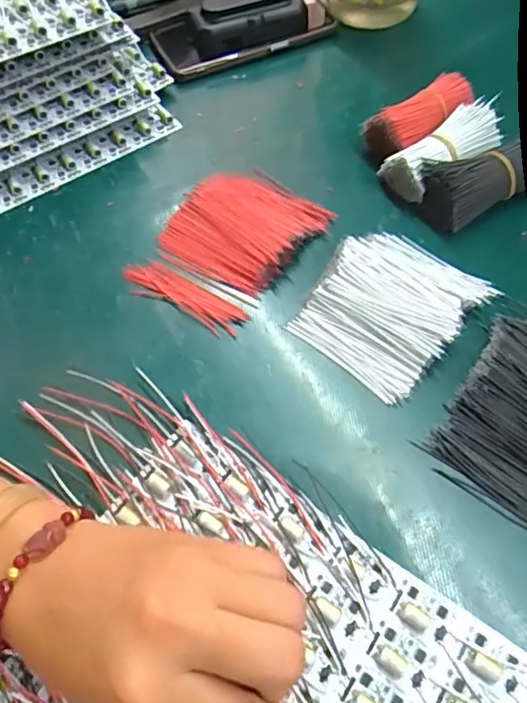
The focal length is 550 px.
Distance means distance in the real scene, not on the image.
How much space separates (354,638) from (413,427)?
0.116 meters

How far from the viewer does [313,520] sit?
28.9 centimetres

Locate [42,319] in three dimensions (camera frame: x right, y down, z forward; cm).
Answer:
(-14.5, -2.1, 36.1)

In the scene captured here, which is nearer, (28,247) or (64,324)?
(64,324)

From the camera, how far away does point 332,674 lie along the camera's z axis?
251 mm

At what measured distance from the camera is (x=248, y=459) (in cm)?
30.6

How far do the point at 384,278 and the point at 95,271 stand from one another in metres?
0.195

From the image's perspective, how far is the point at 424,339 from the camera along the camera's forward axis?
0.327m

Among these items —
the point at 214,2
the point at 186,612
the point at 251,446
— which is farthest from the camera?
the point at 214,2

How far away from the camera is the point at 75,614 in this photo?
0.662ft

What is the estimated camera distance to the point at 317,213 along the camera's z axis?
0.396 meters

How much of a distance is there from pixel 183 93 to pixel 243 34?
0.079m

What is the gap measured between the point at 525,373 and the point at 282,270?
164 mm

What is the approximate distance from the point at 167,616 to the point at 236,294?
22.1 cm

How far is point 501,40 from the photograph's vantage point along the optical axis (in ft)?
1.686

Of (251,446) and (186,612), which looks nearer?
(186,612)

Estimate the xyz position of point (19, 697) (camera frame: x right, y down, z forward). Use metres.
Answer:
(-0.109, 0.155, 0.246)

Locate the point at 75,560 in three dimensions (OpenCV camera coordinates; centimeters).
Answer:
(-7.6, 8.5, 22.3)

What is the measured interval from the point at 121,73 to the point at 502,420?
1.267 ft

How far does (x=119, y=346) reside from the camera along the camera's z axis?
1.139 feet

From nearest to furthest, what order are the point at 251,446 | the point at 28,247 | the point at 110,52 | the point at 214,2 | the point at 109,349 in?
the point at 251,446
the point at 109,349
the point at 28,247
the point at 110,52
the point at 214,2

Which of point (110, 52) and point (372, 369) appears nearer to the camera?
point (372, 369)

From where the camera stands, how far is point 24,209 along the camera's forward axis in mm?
416
